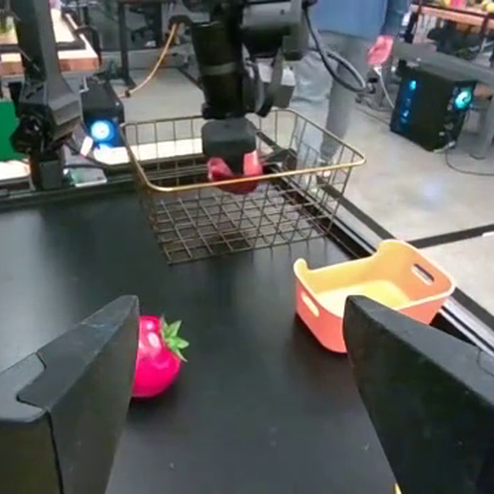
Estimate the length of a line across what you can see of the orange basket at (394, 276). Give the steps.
Actual size ≈ 16.5 cm
Edges: (296, 311), (449, 277)
Size in pixels = √((449 - 296)² + (311 - 277)²) = 157 px
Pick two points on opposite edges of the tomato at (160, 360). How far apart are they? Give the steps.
Actual size ≈ 6.1 cm
Edges: (157, 394), (164, 321)
Size in pixels = √((164 - 157)² + (394 - 321)²) = 73 px
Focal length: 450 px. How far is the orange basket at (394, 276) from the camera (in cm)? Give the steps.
Distance from the camera = focal length × actual size / size in pixels = 450 × 16.5 / 157 = 47.3 cm
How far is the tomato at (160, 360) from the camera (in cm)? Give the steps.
Distance from the camera = focal length × actual size / size in pixels = 450 × 6.1 / 73 = 37.6 cm
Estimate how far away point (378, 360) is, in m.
0.089
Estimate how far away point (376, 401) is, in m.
0.090
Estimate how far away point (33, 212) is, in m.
0.665
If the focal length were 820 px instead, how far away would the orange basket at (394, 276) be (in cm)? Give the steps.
Distance from the camera = focal length × actual size / size in pixels = 820 × 16.5 / 157 = 86.2 cm
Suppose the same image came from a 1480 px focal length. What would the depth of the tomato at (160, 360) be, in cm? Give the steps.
Distance from the camera = focal length × actual size / size in pixels = 1480 × 6.1 / 73 = 123.7 cm
